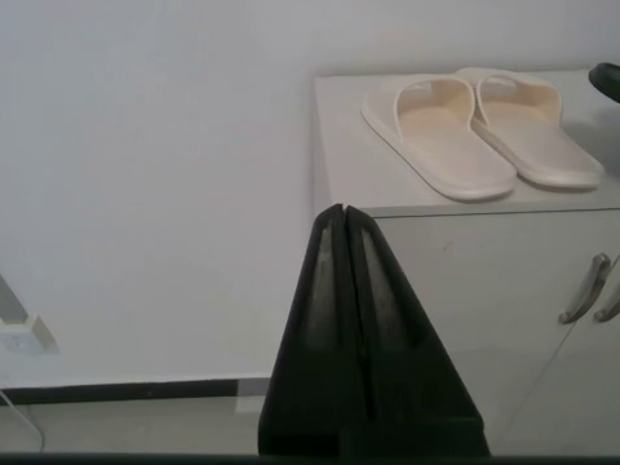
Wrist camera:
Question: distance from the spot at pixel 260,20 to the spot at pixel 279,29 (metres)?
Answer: 0.021 m

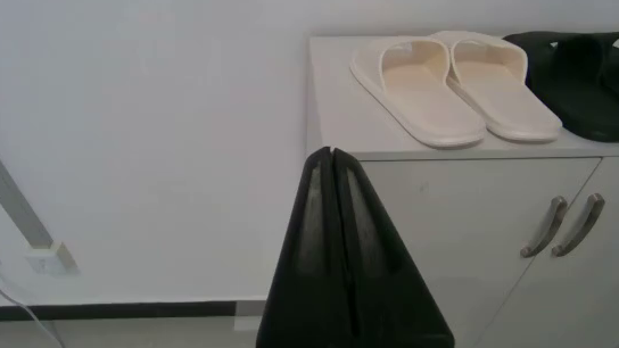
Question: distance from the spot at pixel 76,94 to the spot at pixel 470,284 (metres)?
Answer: 0.546 m

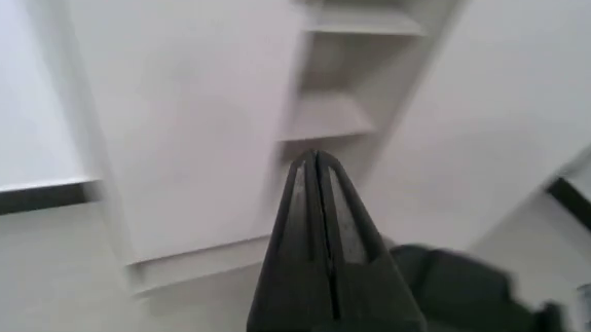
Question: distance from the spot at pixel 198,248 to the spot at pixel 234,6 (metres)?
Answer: 0.293 m

